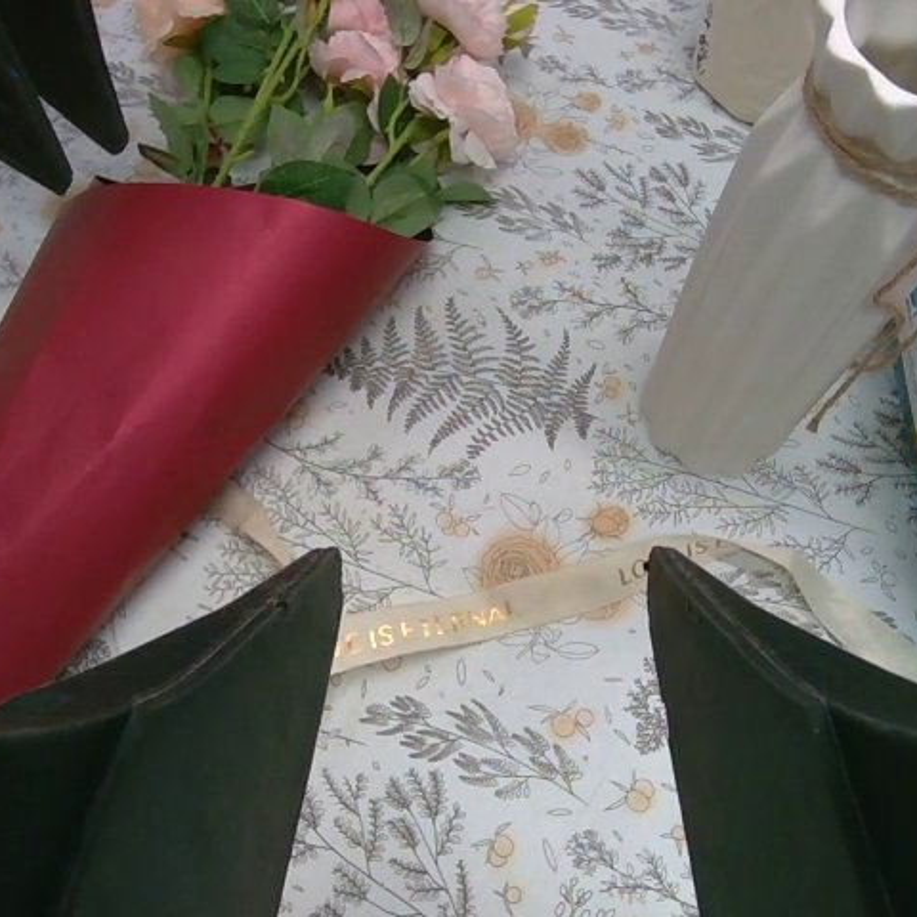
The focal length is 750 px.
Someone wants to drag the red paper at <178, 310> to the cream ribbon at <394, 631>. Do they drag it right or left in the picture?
Right.
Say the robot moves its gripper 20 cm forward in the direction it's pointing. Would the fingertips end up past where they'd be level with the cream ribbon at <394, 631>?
Yes.
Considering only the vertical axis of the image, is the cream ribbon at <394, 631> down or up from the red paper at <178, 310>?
Down.
